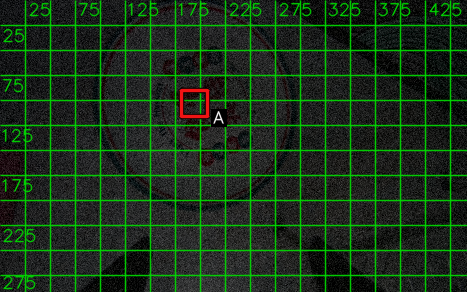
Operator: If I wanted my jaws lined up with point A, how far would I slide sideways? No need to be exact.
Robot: For the fingers to line up with point A, the hand should shift 4 centimeters to the left.
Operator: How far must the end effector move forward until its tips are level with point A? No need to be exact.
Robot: For the fingertips to be even with point A, the arm must advance 12 centimeters.
